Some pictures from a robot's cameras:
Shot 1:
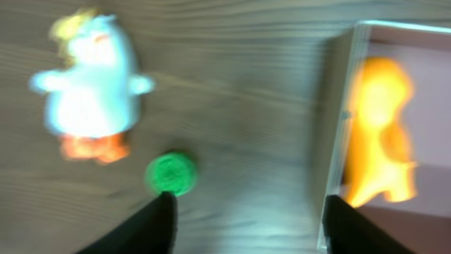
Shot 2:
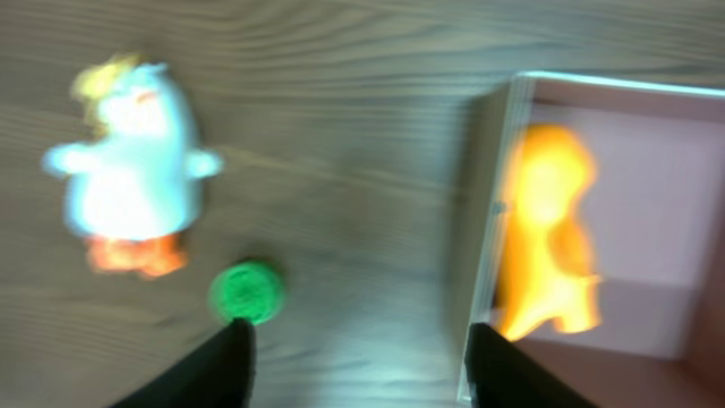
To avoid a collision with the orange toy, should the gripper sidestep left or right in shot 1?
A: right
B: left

B

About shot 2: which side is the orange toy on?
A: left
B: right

B

